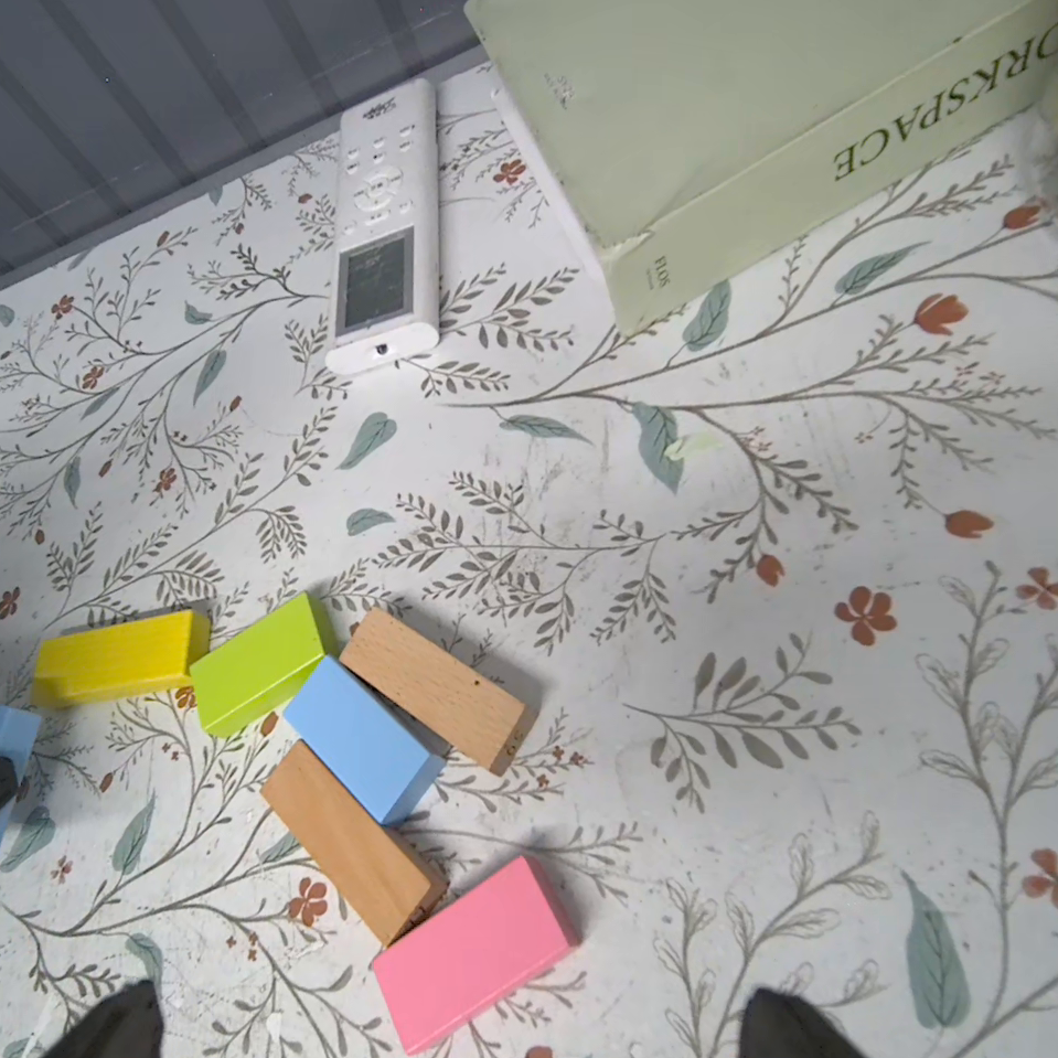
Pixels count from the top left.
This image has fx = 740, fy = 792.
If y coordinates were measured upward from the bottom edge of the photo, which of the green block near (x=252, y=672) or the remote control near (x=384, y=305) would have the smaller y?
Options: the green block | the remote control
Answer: the green block
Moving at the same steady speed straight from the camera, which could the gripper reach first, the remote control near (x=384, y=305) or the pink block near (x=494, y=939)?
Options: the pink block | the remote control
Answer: the pink block
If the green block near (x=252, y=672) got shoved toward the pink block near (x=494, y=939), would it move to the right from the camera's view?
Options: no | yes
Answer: yes
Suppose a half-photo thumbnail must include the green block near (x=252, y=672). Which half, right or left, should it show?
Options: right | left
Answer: left
